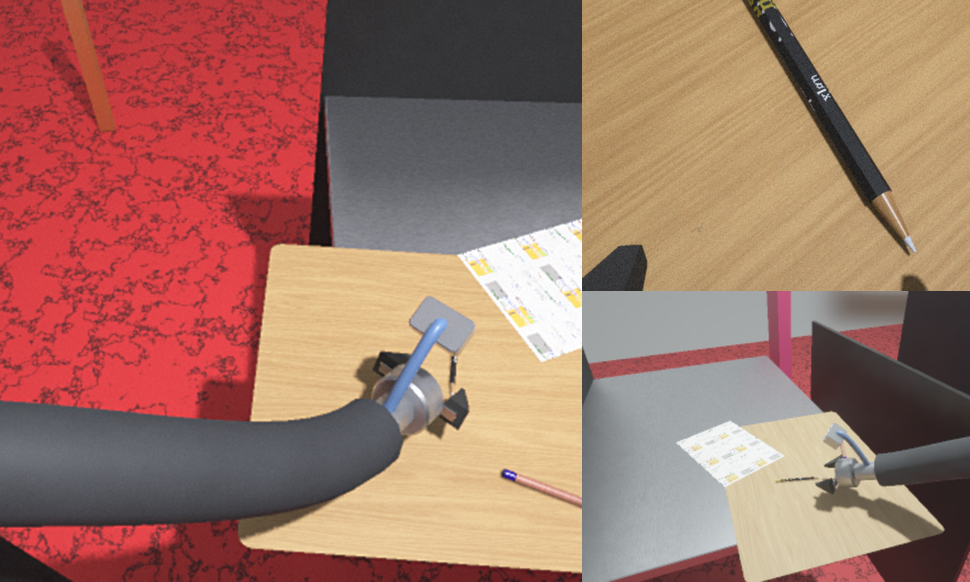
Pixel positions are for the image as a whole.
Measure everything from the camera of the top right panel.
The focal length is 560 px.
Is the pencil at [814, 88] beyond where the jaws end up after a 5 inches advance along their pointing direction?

No

